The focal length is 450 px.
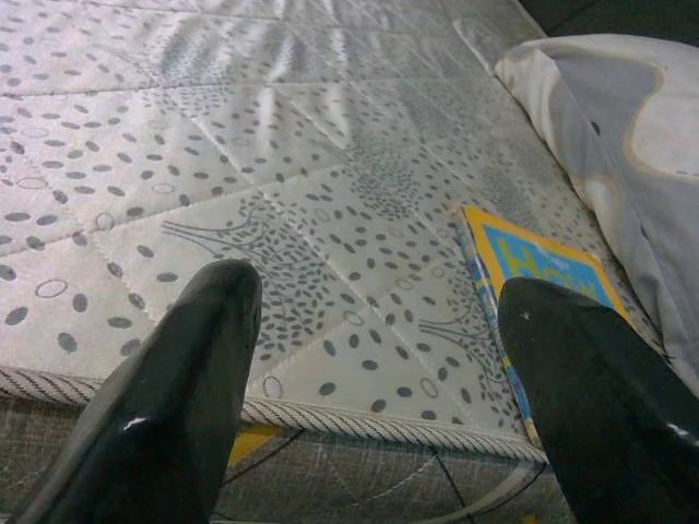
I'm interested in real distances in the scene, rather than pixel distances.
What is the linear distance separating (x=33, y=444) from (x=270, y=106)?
0.268 metres

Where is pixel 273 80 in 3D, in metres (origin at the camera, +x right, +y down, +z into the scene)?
(-0.070, -0.154, 0.378)

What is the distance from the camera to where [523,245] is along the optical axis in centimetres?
36.9

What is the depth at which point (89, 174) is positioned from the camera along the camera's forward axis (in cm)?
22.9

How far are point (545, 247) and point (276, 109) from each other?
0.253m

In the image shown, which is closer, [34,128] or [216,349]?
[216,349]

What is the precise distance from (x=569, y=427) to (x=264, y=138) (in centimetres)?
28.6

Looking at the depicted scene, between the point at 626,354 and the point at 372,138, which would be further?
the point at 372,138

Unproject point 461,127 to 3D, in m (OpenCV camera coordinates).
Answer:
(0.117, -0.150, 0.497)

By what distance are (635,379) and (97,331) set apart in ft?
0.607

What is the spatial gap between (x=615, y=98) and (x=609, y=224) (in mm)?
153

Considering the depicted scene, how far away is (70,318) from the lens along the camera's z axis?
0.178 meters

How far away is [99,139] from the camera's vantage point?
0.248 m

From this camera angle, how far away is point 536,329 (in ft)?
0.285

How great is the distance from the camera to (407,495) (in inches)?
8.56

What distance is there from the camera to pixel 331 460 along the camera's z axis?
0.654ft

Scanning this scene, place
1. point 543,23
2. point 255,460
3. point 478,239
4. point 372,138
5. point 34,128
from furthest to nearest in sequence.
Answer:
point 543,23 > point 372,138 > point 478,239 > point 34,128 > point 255,460

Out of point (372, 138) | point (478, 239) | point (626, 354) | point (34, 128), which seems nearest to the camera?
point (626, 354)

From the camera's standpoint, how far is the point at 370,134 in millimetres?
388

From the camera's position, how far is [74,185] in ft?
0.726

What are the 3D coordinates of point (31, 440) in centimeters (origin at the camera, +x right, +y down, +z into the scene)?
(-11.7, 6.5, 16.1)

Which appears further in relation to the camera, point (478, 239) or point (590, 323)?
point (478, 239)

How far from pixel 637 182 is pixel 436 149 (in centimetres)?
20.1
